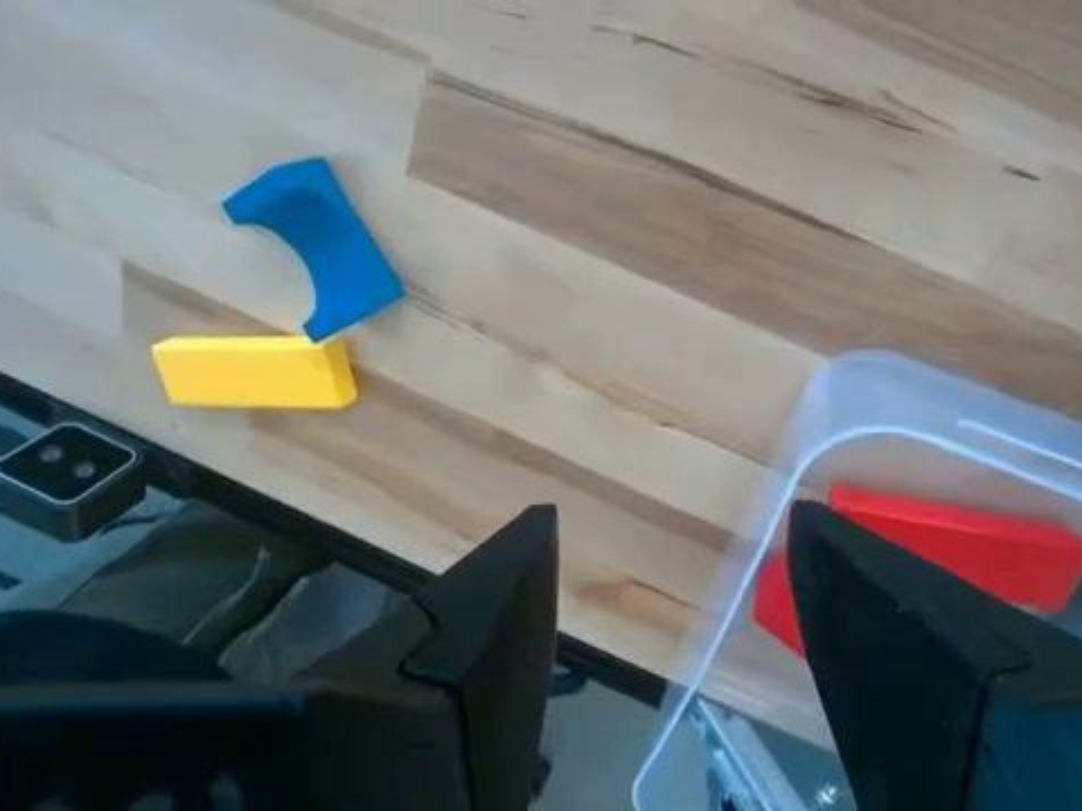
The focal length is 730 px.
is a 7 cm opening between the fingers wide enough for the yellow bar at (273, 370)?
(1) No
(2) Yes
Answer: (2)
Say whether the blue arch block at (294, 201) appears up or down from the yellow bar at (273, 370) in the image.
(1) down
(2) up
Answer: (2)
